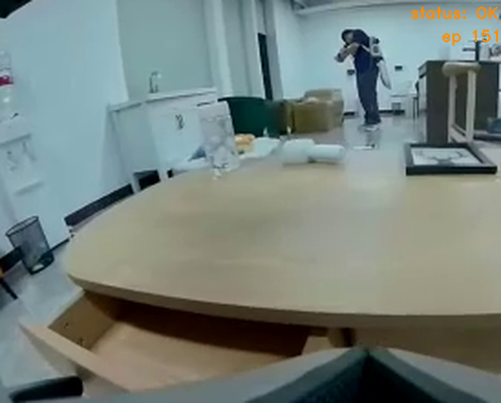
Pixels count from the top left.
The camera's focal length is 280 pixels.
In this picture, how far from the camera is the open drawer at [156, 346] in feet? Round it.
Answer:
1
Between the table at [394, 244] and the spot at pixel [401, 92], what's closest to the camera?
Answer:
table at [394, 244]
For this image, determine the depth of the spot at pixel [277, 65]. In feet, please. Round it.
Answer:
17
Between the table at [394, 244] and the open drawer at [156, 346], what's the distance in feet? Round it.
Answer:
1
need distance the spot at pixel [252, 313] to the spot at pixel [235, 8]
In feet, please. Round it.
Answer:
17
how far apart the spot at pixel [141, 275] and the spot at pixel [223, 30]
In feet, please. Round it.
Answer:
14
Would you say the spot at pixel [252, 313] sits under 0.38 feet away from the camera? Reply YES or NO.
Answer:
NO.
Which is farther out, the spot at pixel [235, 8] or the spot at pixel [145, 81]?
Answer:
spot at pixel [235, 8]
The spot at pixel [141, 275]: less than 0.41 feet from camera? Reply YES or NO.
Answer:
NO.
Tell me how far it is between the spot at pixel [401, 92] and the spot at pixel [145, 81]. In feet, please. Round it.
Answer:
15
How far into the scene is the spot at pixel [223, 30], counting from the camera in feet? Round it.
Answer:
12
